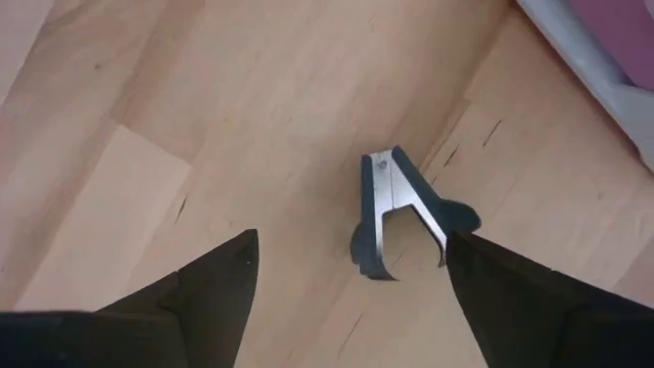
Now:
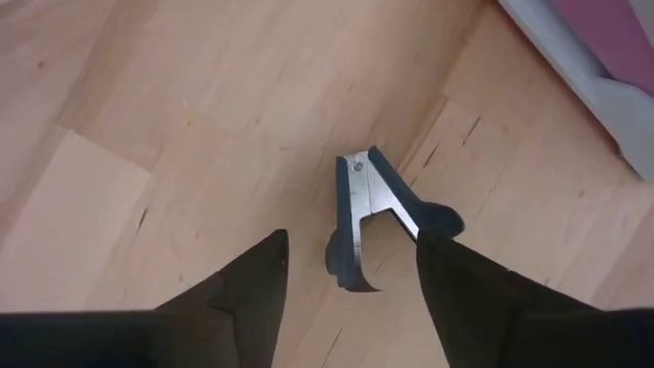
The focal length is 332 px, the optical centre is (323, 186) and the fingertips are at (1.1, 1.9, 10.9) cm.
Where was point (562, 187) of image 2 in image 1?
[579, 189]
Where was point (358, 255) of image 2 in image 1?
[379, 246]
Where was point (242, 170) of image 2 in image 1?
[273, 164]
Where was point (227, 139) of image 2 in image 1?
[261, 135]
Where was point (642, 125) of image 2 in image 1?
out of view
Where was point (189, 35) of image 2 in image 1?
[230, 39]
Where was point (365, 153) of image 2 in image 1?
[389, 152]
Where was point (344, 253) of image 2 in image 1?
[367, 244]
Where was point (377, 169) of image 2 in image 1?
[400, 167]
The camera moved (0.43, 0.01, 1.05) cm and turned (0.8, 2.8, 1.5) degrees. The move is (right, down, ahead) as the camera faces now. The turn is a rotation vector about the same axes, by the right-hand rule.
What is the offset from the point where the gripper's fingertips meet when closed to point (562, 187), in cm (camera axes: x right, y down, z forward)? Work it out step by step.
Same point in image 1: (579, 189)
Lens distortion: small
Without the rotation = (579, 189) rotated by (-0.8, -2.8, -1.5) degrees = (554, 187)
Disparity in x = 554 - 562 = -8 px, too small to triangulate
Estimated depth: about 15.1 cm
Right of the camera = (x - centre x) * depth / focal length = (562 - 323) * 15.1 / 332 = 10.9 cm
Down from the camera = (y - centre y) * depth / focal length = (187 - 186) * 15.1 / 332 = 0.0 cm
Offset = (right, down, depth) - fingertips = (10.9, 0.0, 15.1) - (1.1, 1.9, 10.9) = (9.8, -1.9, 4.2) cm
If I closed now, would that point be between the fingertips? no
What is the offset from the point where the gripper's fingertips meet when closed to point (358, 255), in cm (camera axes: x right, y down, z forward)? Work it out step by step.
Same point in image 1: (379, 246)
Lens distortion: small
Without the rotation = (379, 246) rotated by (-0.8, -2.8, -1.5) degrees = (364, 249)
Disparity in x = 364 - 358 = 6 px, too small to triangulate
Estimated depth: about 12.4 cm
Right of the camera = (x - centre x) * depth / focal length = (358 - 323) * 12.4 / 332 = 1.3 cm
Down from the camera = (y - centre y) * depth / focal length = (255 - 186) * 12.4 / 332 = 2.6 cm
Offset = (right, down, depth) - fingertips = (1.3, 2.6, 12.4) - (1.1, 1.9, 10.9) = (0.2, 0.7, 1.5) cm
If I closed now, would that point be between the fingertips? maybe
